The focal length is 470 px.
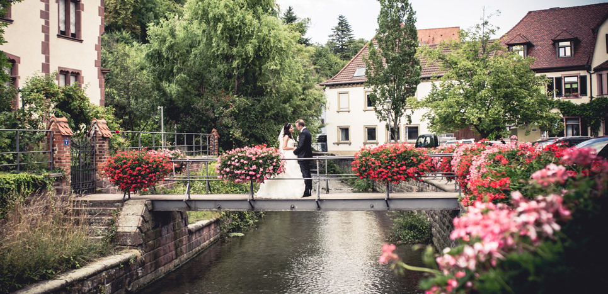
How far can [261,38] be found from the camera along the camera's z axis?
23.9m

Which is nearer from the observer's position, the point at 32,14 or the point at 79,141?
the point at 79,141

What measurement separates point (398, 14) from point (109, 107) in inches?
792

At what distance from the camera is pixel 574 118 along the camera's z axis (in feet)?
115

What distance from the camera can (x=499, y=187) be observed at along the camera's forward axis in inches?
245

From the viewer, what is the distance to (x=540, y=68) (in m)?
36.3

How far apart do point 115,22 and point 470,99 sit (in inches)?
1355

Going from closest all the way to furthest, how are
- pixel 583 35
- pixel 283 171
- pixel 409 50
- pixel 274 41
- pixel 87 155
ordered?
pixel 283 171
pixel 87 155
pixel 274 41
pixel 409 50
pixel 583 35

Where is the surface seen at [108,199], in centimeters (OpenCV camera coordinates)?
(-460, 124, 1102)

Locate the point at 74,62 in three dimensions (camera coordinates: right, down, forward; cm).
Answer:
(-940, -346, 1923)

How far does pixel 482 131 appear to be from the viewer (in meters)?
24.9

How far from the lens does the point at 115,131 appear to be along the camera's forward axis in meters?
15.4

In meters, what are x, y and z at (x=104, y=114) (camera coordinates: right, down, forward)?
(-6.87, -1.11, 16.19)

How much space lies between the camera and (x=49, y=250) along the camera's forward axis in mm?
8094

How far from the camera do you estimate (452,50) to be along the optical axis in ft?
86.7

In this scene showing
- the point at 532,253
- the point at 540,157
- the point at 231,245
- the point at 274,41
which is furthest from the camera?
the point at 274,41

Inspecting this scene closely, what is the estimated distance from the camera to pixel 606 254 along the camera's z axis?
2.43 metres

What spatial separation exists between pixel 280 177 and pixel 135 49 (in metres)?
28.0

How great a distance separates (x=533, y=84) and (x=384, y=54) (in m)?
9.81

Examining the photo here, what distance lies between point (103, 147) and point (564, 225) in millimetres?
12258

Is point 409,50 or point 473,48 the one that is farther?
point 409,50

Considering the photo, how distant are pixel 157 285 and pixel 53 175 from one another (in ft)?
11.4

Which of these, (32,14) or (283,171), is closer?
(283,171)
